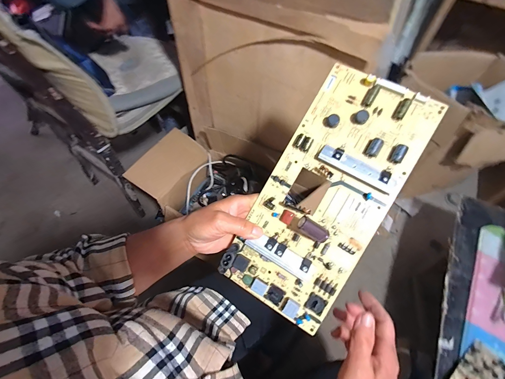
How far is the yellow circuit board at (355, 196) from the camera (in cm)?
30.5
